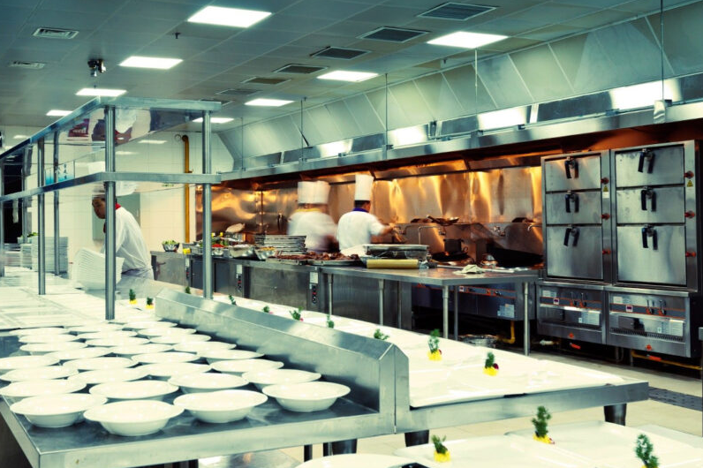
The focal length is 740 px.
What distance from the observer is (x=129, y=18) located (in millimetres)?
6356

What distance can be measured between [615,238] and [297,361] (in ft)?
16.7

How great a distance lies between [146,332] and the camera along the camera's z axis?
2779mm

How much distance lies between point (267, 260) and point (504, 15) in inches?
150

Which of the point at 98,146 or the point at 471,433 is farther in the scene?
the point at 471,433

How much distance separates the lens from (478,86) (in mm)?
8581

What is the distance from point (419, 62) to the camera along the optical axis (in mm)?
8454

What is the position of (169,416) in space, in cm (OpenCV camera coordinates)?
(-40, 40, 163)

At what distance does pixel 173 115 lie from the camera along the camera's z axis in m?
3.26

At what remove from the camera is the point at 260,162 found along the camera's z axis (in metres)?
12.7

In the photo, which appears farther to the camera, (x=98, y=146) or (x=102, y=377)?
(x=98, y=146)

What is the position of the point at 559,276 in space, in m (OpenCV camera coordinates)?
(1.97, 0.40, 7.17)

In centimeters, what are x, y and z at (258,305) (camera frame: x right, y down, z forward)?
(-46, 35, 366)

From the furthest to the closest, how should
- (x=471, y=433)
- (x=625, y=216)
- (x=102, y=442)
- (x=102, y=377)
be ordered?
(x=625, y=216) → (x=471, y=433) → (x=102, y=377) → (x=102, y=442)

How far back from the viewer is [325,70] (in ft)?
28.7

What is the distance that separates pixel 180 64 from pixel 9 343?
19.8 feet

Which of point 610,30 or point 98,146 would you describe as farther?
point 610,30

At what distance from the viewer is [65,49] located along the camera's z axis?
24.1 ft

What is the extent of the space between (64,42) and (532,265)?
5.17m

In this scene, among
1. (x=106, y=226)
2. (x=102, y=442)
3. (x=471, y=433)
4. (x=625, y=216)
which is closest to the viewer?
(x=102, y=442)

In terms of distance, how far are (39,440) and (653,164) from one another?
5.79 metres

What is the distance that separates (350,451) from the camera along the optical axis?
1829 millimetres

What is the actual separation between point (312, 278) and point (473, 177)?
2502 mm
